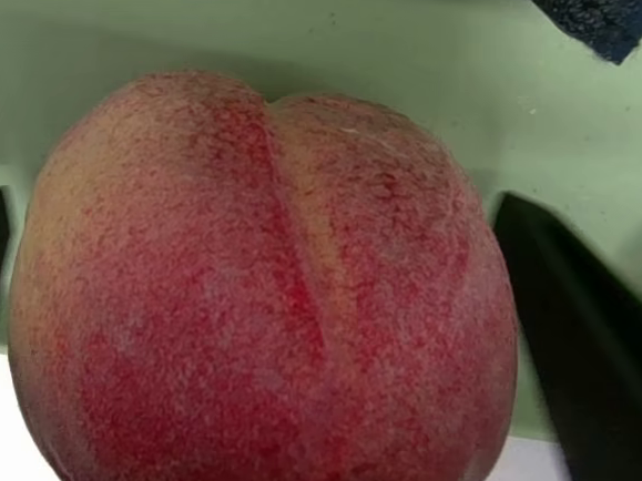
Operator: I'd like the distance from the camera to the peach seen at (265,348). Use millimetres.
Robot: 71 mm
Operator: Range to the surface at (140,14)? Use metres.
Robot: 0.113 m
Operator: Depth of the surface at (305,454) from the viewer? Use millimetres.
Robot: 70 mm
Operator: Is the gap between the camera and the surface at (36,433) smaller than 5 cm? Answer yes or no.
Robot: no
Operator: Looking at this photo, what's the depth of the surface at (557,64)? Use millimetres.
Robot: 124 mm
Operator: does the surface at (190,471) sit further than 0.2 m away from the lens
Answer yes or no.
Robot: no
